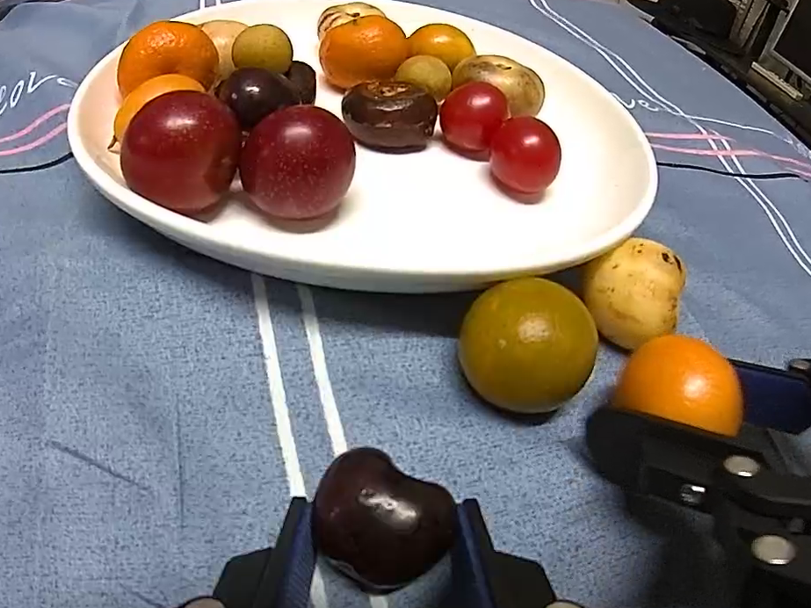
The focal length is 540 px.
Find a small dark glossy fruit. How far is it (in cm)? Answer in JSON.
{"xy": [384, 532], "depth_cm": 10.7}
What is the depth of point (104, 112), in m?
0.184
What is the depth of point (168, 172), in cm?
15.1
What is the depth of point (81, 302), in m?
0.151
